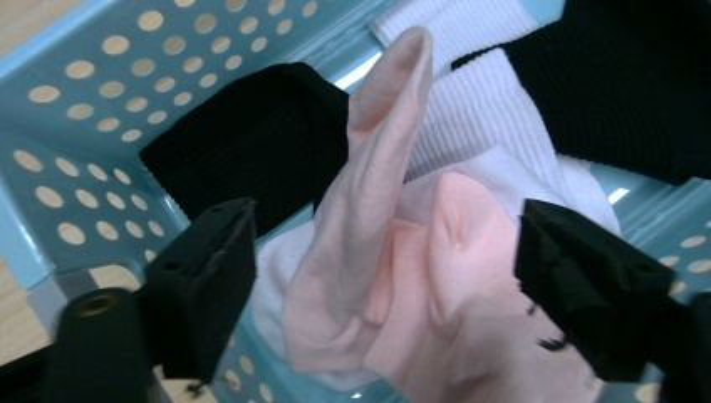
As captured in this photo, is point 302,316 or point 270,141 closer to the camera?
point 302,316

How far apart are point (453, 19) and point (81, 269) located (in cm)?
19.7

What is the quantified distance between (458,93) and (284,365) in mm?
155

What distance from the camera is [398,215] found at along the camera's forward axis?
0.169m

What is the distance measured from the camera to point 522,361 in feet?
0.414

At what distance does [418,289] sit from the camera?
0.491ft

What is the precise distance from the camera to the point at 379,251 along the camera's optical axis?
0.140m

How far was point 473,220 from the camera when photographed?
158 millimetres

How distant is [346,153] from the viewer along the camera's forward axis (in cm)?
17.5

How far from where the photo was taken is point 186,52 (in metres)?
0.151

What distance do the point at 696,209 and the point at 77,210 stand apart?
10.88 inches

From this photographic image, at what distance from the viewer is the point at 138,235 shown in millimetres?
154

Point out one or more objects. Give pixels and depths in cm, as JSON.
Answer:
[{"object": "pink sock", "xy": [394, 252], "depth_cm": 15.6}, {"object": "white sock", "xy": [478, 118], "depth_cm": 16.5}]

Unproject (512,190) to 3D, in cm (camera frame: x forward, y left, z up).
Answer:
(15.3, -6.6, 0.5)

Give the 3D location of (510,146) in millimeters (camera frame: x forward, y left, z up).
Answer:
(163, -70, 25)

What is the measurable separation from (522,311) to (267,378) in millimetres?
117

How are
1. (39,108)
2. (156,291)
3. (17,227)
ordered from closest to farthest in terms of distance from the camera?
(156,291) < (17,227) < (39,108)

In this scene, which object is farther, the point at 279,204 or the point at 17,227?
the point at 279,204
